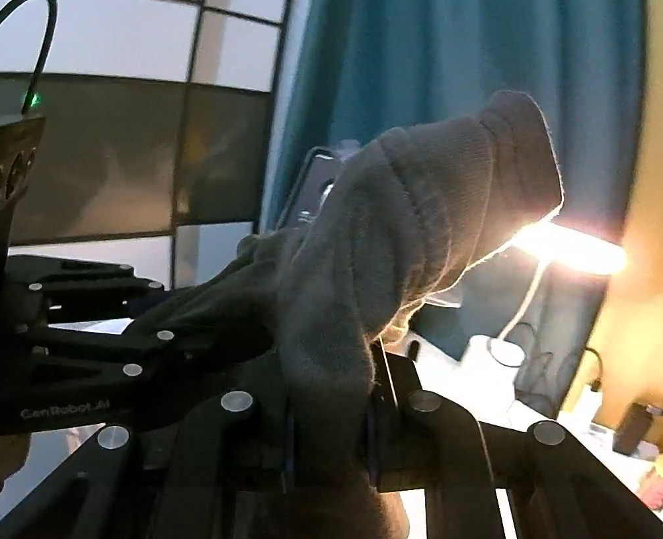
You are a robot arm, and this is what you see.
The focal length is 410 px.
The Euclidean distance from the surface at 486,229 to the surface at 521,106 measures 3 cm.
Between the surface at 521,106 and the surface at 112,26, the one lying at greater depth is the surface at 112,26.
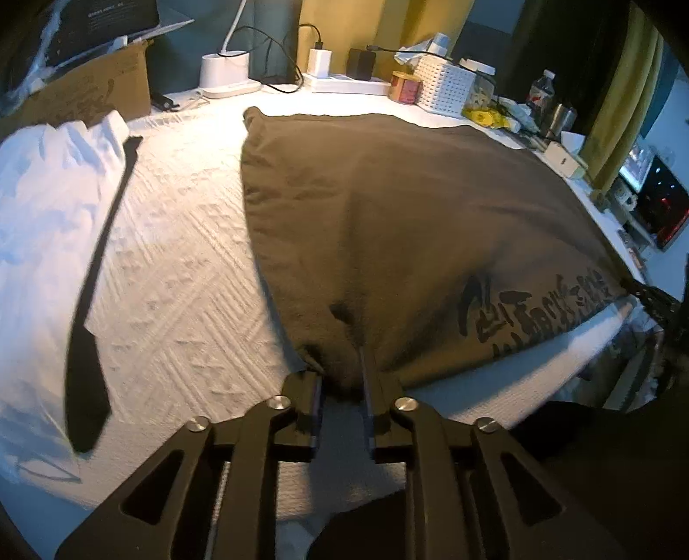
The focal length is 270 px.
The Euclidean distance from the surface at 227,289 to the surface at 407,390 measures 11 cm.
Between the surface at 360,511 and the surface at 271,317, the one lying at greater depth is the surface at 271,317.
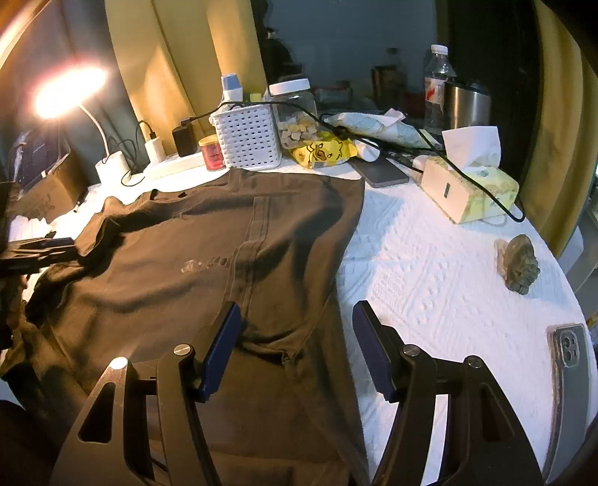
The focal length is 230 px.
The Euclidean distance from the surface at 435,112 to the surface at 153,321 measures 52 cm.
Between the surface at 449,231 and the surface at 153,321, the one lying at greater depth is the surface at 449,231.
